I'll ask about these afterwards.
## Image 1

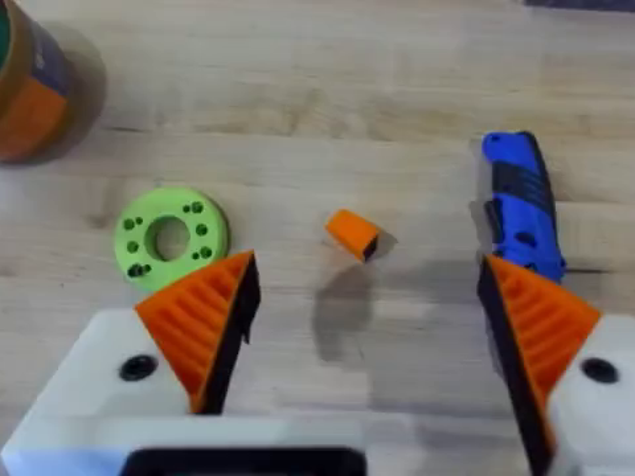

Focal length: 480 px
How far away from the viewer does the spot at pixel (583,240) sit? Estimated at 0.389 m.
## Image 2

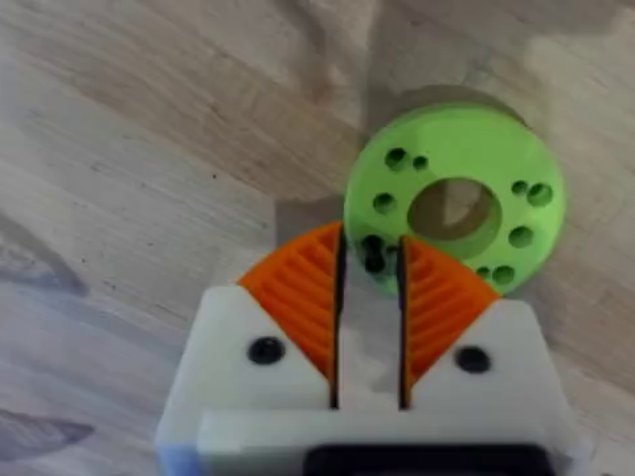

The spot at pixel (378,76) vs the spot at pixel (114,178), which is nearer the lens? I'd say the spot at pixel (378,76).
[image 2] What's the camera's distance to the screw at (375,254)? About 0.212 m.
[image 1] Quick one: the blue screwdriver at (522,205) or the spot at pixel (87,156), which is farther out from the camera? The spot at pixel (87,156) is farther.
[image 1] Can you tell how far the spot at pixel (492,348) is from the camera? 0.387 m, roughly.
